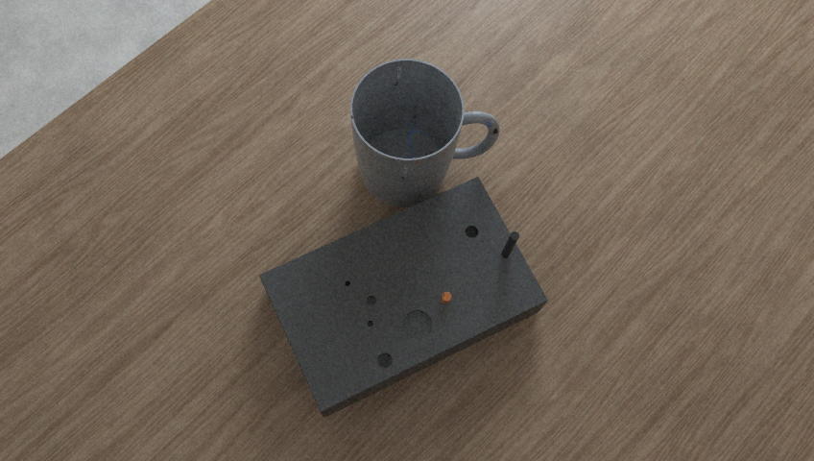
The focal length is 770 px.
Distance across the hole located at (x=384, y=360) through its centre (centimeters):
1.2
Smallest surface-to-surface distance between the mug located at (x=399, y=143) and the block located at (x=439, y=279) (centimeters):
0.9
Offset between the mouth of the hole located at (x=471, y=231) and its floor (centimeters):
1.0
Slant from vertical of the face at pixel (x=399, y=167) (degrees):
1
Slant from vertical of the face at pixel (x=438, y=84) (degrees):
1
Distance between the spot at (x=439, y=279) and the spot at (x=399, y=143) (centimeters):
15.4
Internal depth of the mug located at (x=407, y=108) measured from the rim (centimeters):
11.2
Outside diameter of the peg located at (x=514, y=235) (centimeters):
0.7
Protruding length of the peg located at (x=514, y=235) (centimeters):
4.9
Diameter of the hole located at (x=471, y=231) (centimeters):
1.1
